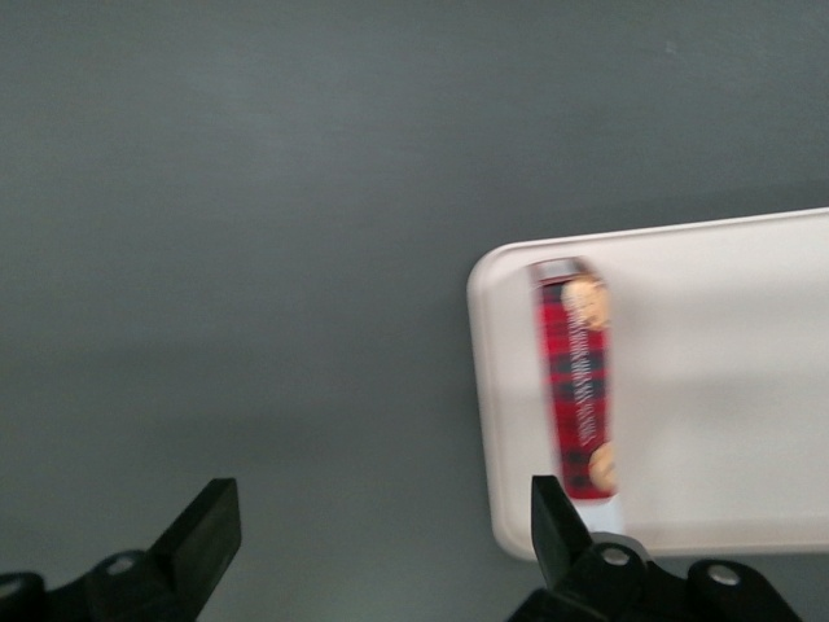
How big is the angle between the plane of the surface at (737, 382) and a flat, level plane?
0 deg

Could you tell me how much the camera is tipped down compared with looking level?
76 deg

